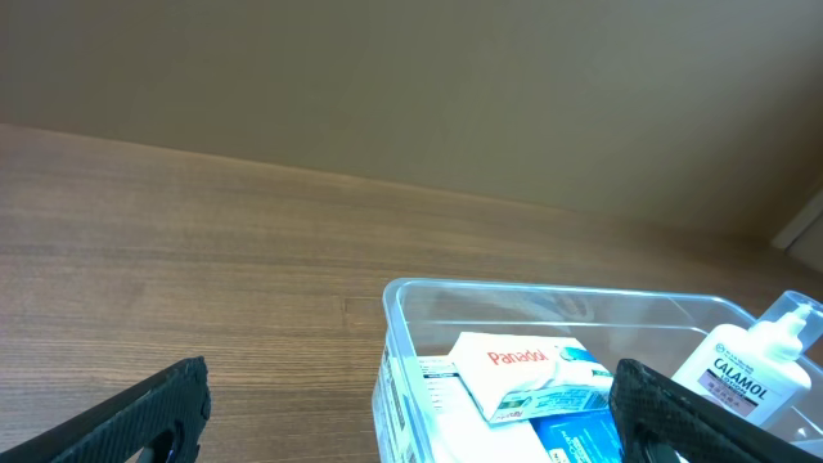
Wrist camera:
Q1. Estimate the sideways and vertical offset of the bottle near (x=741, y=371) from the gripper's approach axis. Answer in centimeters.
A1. 23.1 cm right; 14.2 cm down

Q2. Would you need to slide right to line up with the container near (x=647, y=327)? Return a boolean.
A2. true

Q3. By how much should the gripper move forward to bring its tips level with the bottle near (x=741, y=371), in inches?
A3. 5.8 in

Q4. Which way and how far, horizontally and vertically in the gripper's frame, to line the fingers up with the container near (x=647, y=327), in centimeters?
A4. 20.3 cm right; 15.9 cm down

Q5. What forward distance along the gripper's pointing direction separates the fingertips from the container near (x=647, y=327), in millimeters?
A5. 215 mm

